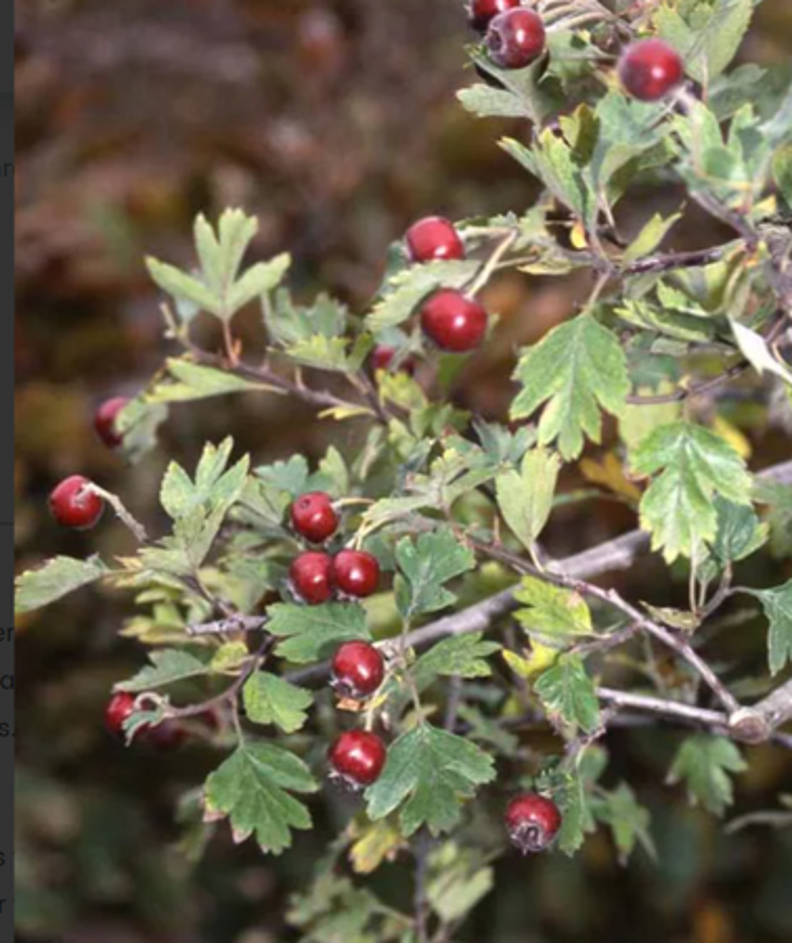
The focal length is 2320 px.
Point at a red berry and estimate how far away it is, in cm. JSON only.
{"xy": [650, 70], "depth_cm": 34.4}
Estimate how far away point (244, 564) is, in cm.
42.6
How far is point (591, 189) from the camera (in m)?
0.370
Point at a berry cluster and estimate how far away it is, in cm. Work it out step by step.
Position in the image: (323, 564)
Endpoints: (300, 497), (346, 596)
Size in pixels = √((346 − 300)² + (596 − 497)²) = 109 px
Actual size ≈ 1.9 cm
Distance = focal length × actual size / size in pixels = 2320 × 1.9 / 109 = 40.4 cm
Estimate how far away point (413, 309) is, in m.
0.375
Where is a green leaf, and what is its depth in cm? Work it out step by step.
Position in the image: (573, 382)
Endpoints: (547, 443), (594, 319)
Size in pixels = √((594 − 547)² + (443 − 319)²) = 133 px
Actual size ≈ 2.1 cm
Distance = focal length × actual size / size in pixels = 2320 × 2.1 / 133 = 36.6 cm
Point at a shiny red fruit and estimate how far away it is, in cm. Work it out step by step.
Position in the image: (453, 321)
Endpoints: (424, 302), (480, 342)
Size in pixels = √((480 − 424)² + (342 − 302)²) = 69 px
Actual size ≈ 1.1 cm
Distance = focal length × actual size / size in pixels = 2320 × 1.1 / 69 = 37.0 cm
